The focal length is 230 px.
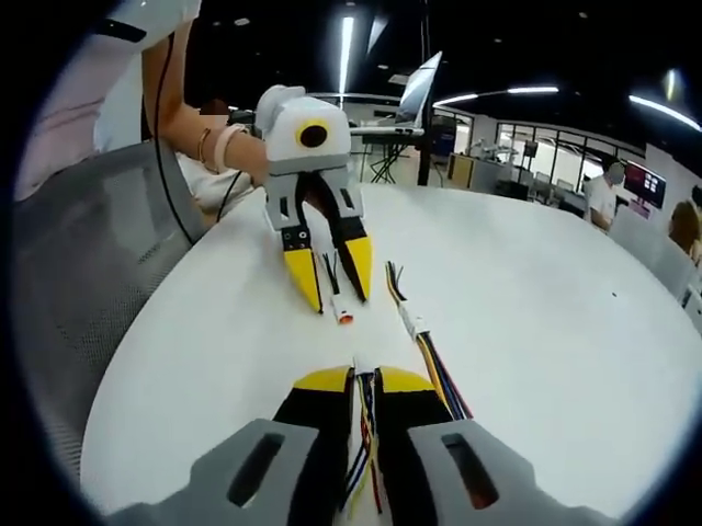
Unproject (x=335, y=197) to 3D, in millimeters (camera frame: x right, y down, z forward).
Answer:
(-20, -61, 196)

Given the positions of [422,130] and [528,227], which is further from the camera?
[422,130]

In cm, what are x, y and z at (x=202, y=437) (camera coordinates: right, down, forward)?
(-8.1, 8.9, 7.6)

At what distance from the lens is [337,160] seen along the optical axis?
0.625ft

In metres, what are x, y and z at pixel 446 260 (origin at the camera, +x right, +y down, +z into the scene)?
(0.100, -0.009, 0.247)

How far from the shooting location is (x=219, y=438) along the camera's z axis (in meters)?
0.078

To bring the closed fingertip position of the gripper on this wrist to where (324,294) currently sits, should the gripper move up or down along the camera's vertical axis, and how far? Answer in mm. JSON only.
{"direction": "up", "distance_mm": 34}

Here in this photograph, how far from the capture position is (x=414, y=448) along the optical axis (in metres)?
0.051

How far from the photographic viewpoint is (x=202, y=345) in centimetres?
12.9

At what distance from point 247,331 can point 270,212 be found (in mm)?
98

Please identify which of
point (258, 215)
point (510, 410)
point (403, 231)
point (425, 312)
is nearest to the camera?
point (510, 410)

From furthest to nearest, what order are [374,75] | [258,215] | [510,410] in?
[374,75]
[258,215]
[510,410]

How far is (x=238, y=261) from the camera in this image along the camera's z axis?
0.741ft

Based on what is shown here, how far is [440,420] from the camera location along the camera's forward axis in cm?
6.5

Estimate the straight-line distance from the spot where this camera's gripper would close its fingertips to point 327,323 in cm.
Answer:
4.8

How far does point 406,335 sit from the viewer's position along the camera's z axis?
15.3 cm

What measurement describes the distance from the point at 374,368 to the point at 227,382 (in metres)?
0.088

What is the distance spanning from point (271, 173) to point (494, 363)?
233 mm

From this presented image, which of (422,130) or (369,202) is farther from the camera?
(422,130)

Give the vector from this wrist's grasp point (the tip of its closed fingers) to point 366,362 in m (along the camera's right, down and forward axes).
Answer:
(-0.006, 0.002, 0.005)

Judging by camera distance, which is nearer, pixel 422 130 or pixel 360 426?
pixel 360 426

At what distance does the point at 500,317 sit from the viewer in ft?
0.551

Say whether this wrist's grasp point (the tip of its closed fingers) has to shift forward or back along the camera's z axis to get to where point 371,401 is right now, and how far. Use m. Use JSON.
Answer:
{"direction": "back", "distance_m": 0.021}

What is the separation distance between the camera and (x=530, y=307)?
177 millimetres

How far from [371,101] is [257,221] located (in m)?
5.922

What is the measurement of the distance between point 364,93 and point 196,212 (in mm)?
6261
